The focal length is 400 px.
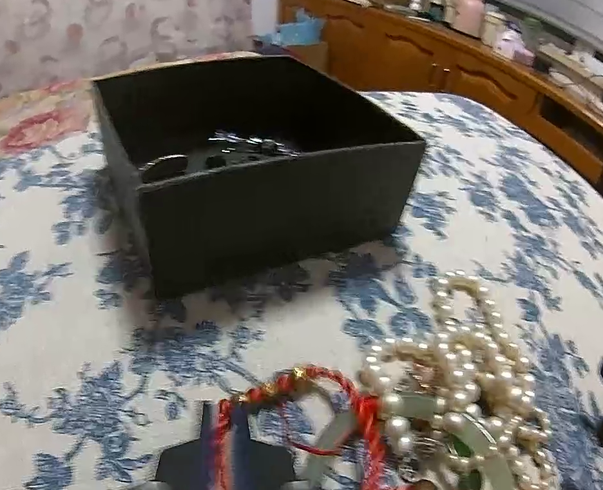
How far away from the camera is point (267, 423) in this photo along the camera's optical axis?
0.123 m

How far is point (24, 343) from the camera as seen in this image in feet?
0.414

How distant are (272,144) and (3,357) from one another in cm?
17.9

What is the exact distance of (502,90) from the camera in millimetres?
1199

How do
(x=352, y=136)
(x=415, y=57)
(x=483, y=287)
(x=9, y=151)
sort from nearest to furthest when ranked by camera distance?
(x=483, y=287)
(x=352, y=136)
(x=9, y=151)
(x=415, y=57)

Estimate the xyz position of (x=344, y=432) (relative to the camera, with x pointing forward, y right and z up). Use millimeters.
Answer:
(117, 16, -59)

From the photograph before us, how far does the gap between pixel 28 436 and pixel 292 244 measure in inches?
5.11

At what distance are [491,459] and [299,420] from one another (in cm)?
7.0

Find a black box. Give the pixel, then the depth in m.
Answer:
[277, 205], 0.150 m

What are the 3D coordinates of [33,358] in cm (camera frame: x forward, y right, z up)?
(12.3, -10.2, -4.1)

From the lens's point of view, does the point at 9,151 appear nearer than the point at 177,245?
No

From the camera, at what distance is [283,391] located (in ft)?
0.434

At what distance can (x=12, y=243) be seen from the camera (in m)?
0.166

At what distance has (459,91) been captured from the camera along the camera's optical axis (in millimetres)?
1348

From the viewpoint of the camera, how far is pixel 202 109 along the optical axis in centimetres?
23.2

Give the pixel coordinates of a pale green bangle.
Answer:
(497, 480)

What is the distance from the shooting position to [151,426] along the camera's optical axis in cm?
11.4

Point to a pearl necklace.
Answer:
(463, 366)

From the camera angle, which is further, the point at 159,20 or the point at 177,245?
the point at 159,20

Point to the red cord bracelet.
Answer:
[308,392]

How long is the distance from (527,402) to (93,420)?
161 millimetres
